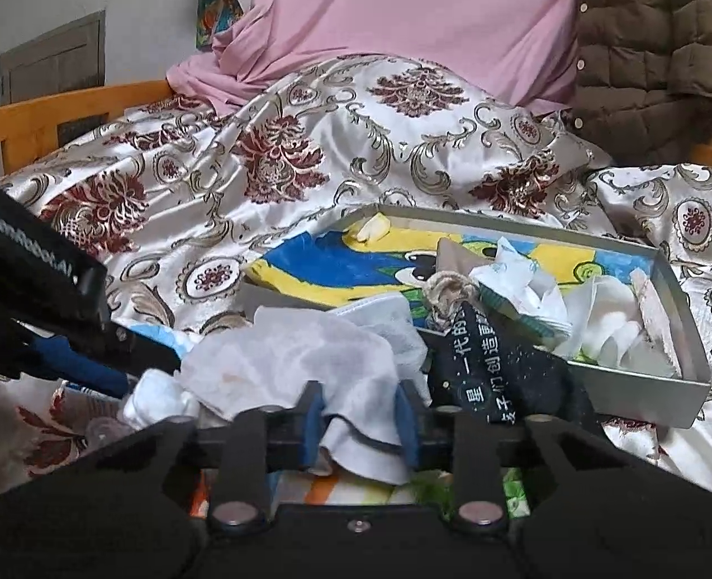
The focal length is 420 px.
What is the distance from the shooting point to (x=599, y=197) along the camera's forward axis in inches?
22.80

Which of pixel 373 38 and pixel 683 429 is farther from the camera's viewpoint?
pixel 373 38

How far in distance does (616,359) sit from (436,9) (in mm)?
1003

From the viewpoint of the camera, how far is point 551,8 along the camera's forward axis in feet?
2.703

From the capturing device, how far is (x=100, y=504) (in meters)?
0.051

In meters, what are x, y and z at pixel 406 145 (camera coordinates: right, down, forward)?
(0.075, -0.219, 0.610)

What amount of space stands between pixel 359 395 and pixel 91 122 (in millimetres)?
905

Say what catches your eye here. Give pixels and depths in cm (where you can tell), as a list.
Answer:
- pink pillow (420,22): 89.3 cm
- grey-white cloth (297,358)
- rope knot (448,291)
- metal tray (644,386): 19.1 cm

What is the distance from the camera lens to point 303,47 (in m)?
0.923

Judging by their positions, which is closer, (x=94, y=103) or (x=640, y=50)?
(x=640, y=50)

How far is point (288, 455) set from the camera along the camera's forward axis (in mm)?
92

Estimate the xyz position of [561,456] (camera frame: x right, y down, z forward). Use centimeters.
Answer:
(4.1, 3.3, 7.1)

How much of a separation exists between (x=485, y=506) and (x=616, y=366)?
0.200 metres

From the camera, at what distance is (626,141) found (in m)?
0.586

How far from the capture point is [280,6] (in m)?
0.896

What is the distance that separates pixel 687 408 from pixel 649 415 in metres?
0.029

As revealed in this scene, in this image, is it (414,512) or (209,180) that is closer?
(414,512)

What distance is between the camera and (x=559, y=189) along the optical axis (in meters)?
0.601
